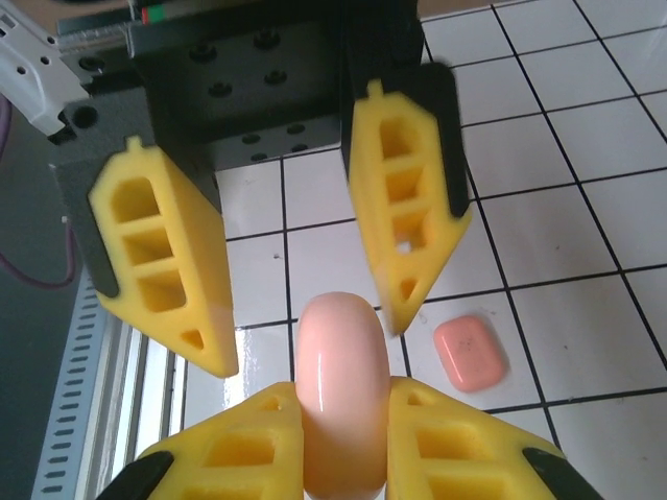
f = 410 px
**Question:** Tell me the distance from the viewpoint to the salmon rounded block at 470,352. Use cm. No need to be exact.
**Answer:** 33 centimeters.

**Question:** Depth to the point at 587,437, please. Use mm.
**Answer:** 305 millimeters.

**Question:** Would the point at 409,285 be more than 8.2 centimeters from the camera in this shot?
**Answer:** Yep.

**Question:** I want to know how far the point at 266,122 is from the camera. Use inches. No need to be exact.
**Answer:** 5 inches.

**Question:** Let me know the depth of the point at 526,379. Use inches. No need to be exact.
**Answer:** 13 inches.

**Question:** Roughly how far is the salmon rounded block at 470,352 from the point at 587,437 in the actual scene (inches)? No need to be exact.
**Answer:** 4 inches.

